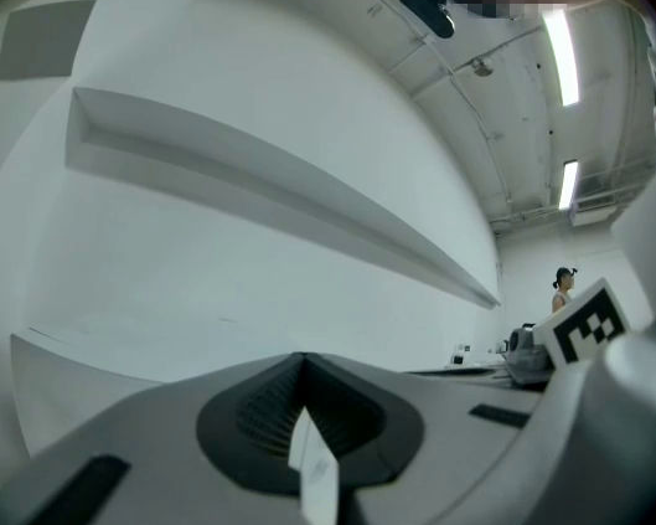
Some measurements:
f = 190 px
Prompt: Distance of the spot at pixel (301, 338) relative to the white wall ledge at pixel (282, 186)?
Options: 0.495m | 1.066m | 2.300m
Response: 0.495m

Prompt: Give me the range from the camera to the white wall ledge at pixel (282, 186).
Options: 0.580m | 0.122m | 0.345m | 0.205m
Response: 0.580m

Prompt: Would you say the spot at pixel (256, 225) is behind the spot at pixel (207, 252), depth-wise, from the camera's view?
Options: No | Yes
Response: Yes

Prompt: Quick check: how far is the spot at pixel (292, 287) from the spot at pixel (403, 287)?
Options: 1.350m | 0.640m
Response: 0.640m

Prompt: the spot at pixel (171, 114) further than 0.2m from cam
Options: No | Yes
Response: Yes

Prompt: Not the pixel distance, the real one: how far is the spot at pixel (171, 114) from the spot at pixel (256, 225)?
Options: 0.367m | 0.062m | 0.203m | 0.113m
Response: 0.367m

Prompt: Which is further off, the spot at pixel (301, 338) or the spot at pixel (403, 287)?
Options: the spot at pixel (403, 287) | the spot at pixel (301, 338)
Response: the spot at pixel (403, 287)

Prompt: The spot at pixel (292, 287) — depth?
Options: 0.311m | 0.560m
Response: 0.560m

